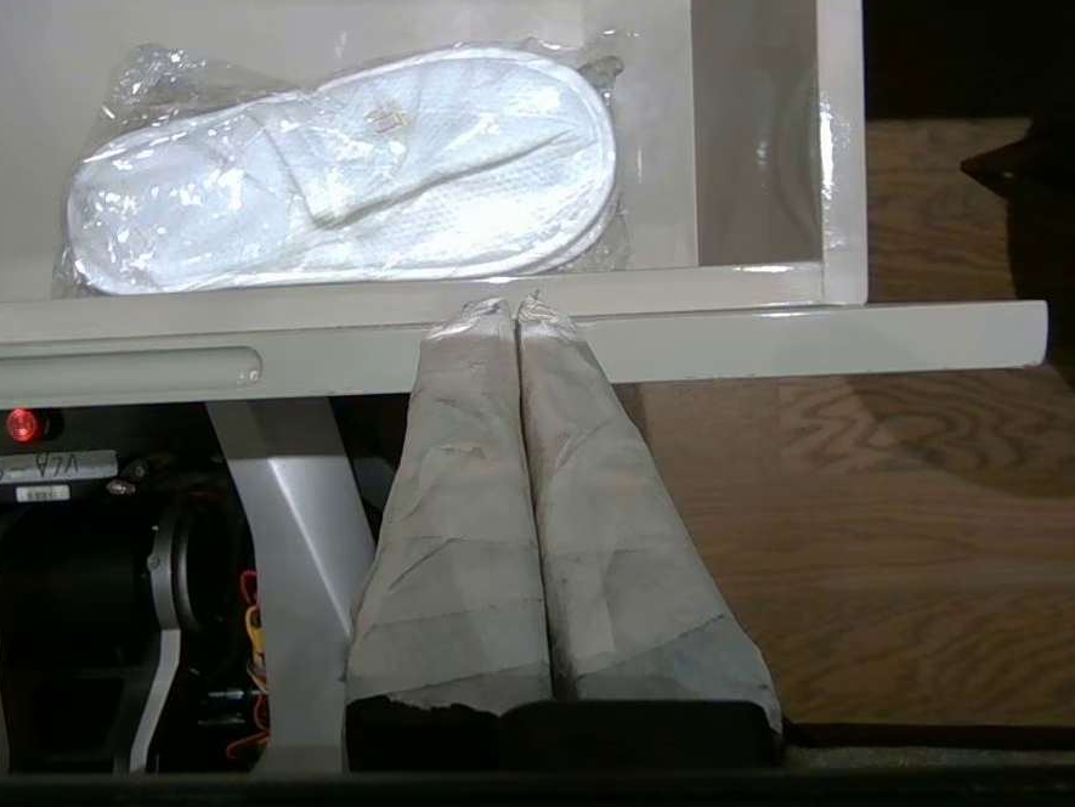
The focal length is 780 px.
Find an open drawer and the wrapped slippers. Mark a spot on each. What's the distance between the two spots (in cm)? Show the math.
Open drawer: pixel (392, 350), depth: about 21.0 cm
Wrapped slippers: pixel (344, 173), depth: about 36.5 cm
Difference across the image: about 9.5 cm
Depth difference = 36.5 - 21.0 = 15.5 cm
Total distance = sqrt(difference across the image^2 + depth difference^2) = sqrt(9.5^2 + 15.5^2) = 18.2 cm
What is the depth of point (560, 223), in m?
0.37
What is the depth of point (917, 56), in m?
0.77
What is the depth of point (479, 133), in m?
0.36
